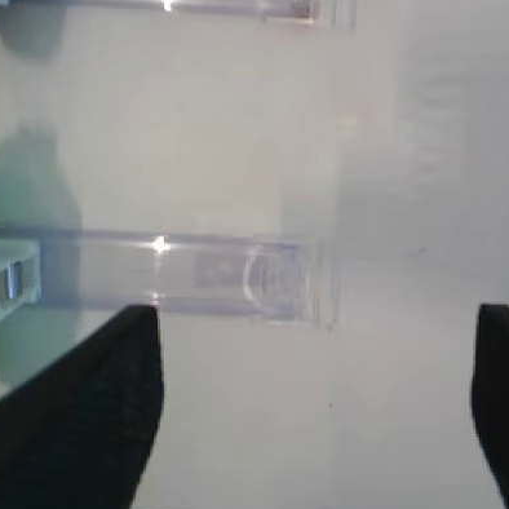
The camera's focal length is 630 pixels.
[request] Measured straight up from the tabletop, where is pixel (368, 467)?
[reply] 0.000 meters
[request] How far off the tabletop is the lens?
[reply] 0.266 meters
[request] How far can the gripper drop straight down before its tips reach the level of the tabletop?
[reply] 0.149 meters
